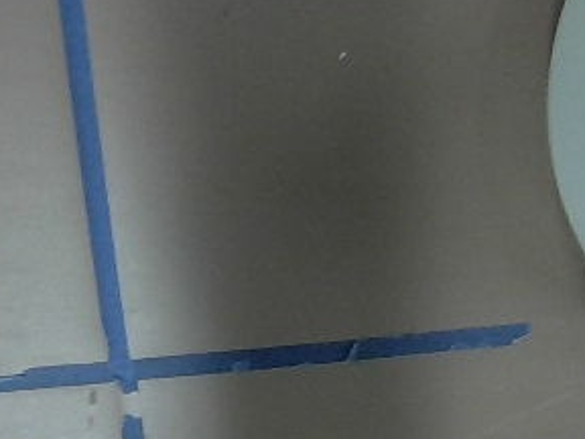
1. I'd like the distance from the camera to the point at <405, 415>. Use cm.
42.8 cm
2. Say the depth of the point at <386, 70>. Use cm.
40.3 cm
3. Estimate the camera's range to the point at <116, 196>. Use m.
0.403 m
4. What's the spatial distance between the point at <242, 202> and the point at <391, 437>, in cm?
12.9 cm
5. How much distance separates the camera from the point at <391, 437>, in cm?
43.0 cm
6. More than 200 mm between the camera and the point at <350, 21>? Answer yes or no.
yes
